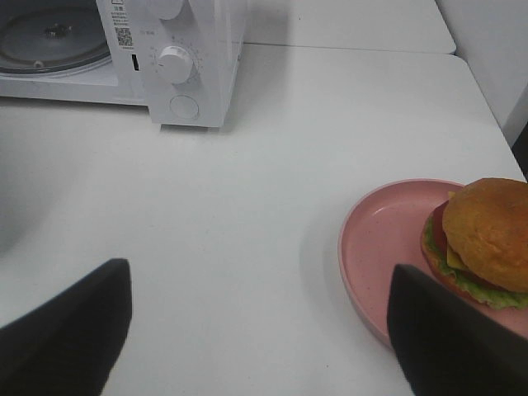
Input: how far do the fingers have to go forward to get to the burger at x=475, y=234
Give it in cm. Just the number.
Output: 19.1
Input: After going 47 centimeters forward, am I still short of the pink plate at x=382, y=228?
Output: no
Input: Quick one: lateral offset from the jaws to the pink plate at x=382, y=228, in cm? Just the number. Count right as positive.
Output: 12.8
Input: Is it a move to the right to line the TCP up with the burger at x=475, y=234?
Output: yes
